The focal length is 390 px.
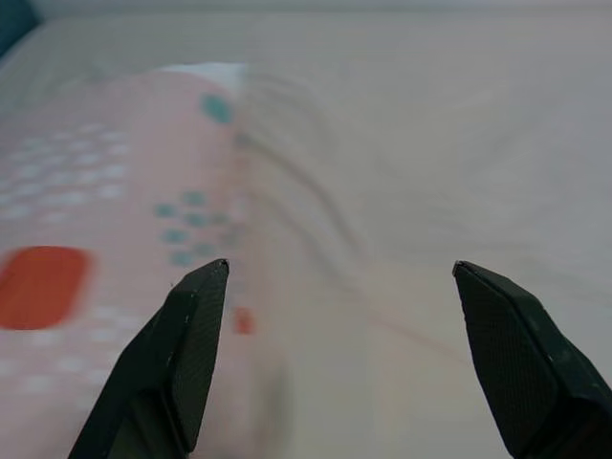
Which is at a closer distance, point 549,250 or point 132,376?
point 132,376

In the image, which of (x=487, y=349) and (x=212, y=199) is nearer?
(x=487, y=349)

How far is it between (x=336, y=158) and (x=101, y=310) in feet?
1.189

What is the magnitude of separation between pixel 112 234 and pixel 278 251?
0.197 meters

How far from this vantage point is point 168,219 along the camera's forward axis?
0.947ft

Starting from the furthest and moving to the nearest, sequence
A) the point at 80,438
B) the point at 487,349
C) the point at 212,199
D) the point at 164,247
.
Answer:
the point at 212,199, the point at 164,247, the point at 487,349, the point at 80,438

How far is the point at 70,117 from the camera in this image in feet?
1.122

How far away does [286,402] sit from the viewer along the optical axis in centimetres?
33.5

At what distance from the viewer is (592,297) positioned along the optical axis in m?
0.388

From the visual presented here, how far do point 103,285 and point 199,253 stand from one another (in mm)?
68

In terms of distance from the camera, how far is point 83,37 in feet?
2.689

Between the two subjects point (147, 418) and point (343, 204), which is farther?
point (343, 204)

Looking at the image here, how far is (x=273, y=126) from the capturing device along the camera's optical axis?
56.3 centimetres

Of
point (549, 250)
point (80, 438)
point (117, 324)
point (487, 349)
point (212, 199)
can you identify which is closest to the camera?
point (80, 438)

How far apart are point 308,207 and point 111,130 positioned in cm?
22.5

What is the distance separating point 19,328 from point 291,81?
53.2cm

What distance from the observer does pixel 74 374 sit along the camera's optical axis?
203mm

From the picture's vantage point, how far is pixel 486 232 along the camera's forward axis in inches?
17.42

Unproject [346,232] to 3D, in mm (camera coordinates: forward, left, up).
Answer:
(445, -46, -9)

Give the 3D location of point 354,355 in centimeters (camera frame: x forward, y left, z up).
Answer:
(35.8, -4.4, -12.0)

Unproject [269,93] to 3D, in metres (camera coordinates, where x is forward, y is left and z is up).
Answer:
(0.619, 0.059, 0.209)

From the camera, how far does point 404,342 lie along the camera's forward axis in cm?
36.5

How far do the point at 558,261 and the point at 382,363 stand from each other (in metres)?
0.228
